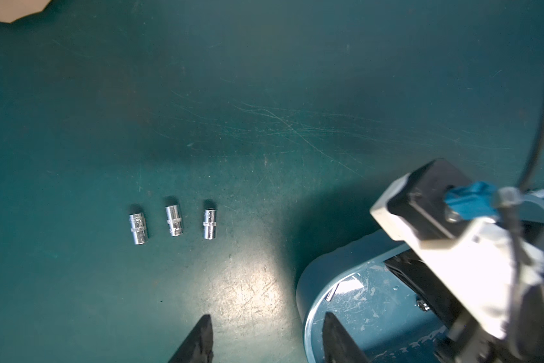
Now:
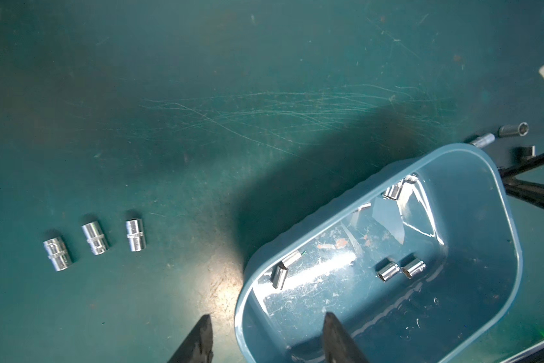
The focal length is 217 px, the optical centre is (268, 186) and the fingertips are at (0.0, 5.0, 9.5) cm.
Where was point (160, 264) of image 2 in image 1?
[223, 255]
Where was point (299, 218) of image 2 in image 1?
[356, 236]
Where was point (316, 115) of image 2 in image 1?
[387, 144]
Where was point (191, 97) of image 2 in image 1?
[281, 107]
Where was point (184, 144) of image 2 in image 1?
[267, 148]
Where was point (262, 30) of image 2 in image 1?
[353, 59]
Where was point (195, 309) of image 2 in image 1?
[246, 304]
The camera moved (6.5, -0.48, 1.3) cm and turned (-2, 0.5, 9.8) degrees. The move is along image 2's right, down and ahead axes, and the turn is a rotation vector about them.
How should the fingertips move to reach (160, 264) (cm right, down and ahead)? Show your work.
Match in image 1: (223, 255)
Lens distortion: small
With the camera's turn undone = (223, 255) rotated by (2, -0.5, -9.8) degrees = (233, 254)
Parallax in x = 233 - 160 = 73 px
Pixels from centre = 233 - 268 = -35 px
Depth = (focal length · move right - pixels from centre · move ahead) / parallax = (217 · 6.5 - (-35) · 1.3) / 73 = (1410.5 - (-45.5)) / 73 = 1456 / 73 = 19.9 cm
Right of the camera ≈ -9.9 cm
Down from the camera ≈ 6.7 cm
From the fingertips = (right, down, depth) - fingertips = (-9.9, 6.7, 19.9) - (0.0, 5.0, 9.5) = (-9.9, 1.7, 10.4) cm
If I closed now, would that point be between the fingertips? no
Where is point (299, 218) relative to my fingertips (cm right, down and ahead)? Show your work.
Match in image 1: (356, 236)
Lens distortion: small
With the camera's turn undone = (356, 236) rotated by (2, -0.5, -9.8) degrees = (360, 213)
Parallax in x = 360 - 299 = 61 px
Pixels from centre = 360 - 268 = 92 px
Depth = (focal length · move right - pixels from centre · move ahead) / parallax = (217 · 6.5 - 92 · 1.3) / 61 = (1410.5 - 119.6) / 61 = 1290.9 / 61 = 21.2 cm
Right of the camera = (x - centre x) · depth / focal length = (299 - 268) · 21.2 / 217 = 3.0 cm
Down from the camera = (y - centre y) · depth / focal length = (218 - 186) · 21.2 / 217 = 3.1 cm
From the fingertips = (right, down, depth) - fingertips = (3.0, 3.1, 21.2) - (0.0, 5.0, 9.5) = (3.0, -1.9, 11.7) cm
If I closed now, would that point be between the fingertips? no
